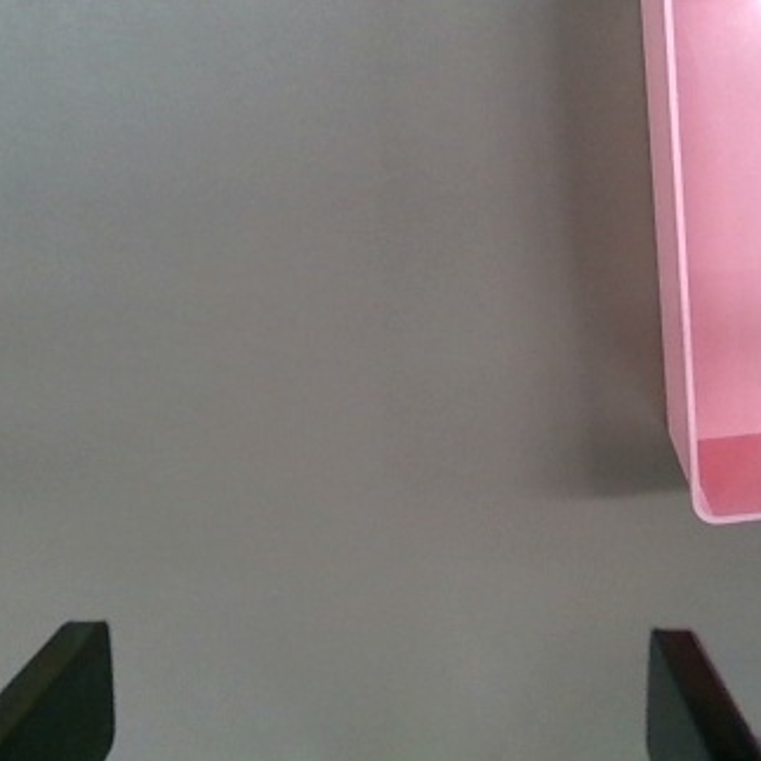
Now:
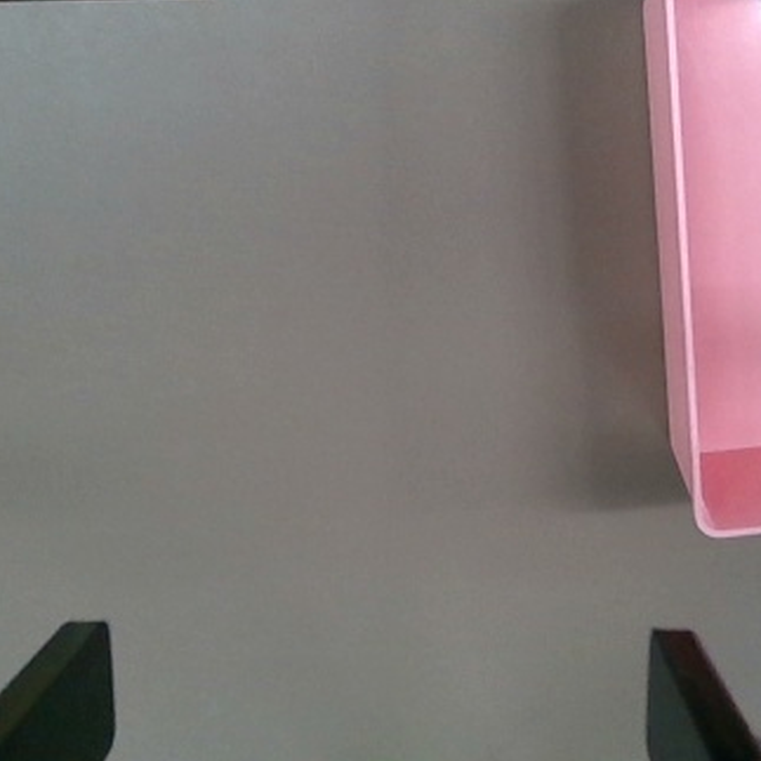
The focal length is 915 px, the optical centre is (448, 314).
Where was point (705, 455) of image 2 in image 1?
[702, 443]
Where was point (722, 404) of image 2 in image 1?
[719, 391]
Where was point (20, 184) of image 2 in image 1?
[15, 172]
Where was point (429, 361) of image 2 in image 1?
[427, 349]
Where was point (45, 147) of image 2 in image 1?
[41, 134]
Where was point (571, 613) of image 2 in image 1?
[569, 600]
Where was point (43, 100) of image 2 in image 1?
[38, 87]
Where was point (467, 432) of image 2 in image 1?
[465, 419]
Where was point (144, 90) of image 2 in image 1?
[140, 77]
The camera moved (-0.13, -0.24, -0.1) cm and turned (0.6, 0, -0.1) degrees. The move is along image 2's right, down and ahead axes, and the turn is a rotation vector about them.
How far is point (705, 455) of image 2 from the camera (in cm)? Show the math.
Same point in image 1: (702, 443)
Lens distortion: small
With the camera's turn undone = (702, 443) rotated by (-0.6, 0, 0.1) degrees = (702, 453)
Parallax in x = 702 − 705 = -3 px, too small to triangulate
Depth by eye ≈ 60.5 cm
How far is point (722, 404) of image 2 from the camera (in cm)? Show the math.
Same point in image 1: (719, 391)
Lens distortion: small
With the camera's turn undone = (719, 391) rotated by (-0.6, 0, 0.1) degrees = (719, 401)
Parallax in x = 719 − 722 = -3 px, too small to triangulate
Depth by eye ≈ 60.2 cm
